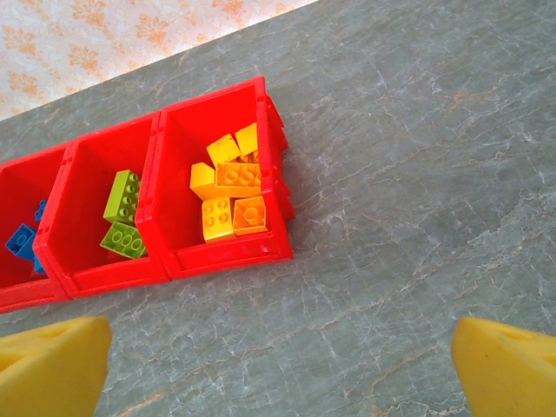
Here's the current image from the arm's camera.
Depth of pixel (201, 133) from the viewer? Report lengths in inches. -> 15.2 in from the camera.
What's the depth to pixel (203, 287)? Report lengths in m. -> 0.339 m.
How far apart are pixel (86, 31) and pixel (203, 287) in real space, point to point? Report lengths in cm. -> They're about 49.7 cm apart.
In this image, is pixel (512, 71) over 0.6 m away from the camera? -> No.
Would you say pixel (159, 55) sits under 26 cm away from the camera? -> No.
